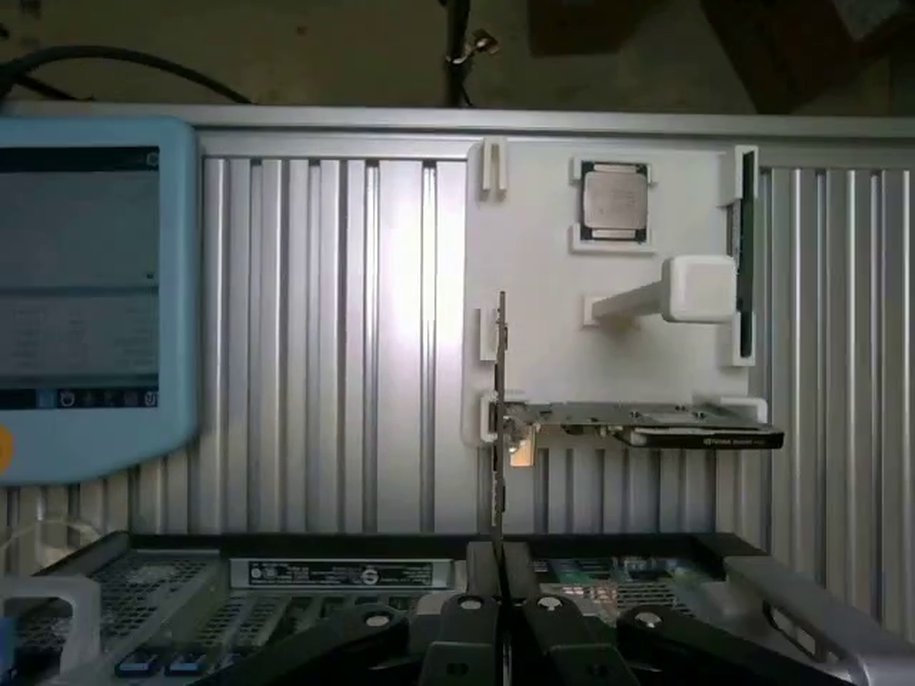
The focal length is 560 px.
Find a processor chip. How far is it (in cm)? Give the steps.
Position in the image: (615, 189)
Edge pixels: (613, 238), (615, 164)
Apparent span = √((615 − 613)² + (238 − 164)²) = 74 px
Actual span ≈ 5.0 cm
Depth = focal length × actual span ÷ apparent span = 560 × 5.0 ÷ 74 = 37.8 cm
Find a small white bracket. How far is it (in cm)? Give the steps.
Position in the image: (493, 185)
Edge pixels: (494, 199), (496, 137)
Apparent span = √((496 − 494)² + (199 − 137)²) = 62 px
Actual span ≈ 4.0 cm
Depth = focal length × actual span ÷ apparent span = 560 × 4.0 ÷ 62 = 36.1 cm
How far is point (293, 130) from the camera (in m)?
0.393
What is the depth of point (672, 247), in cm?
38.5
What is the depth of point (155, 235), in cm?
35.0
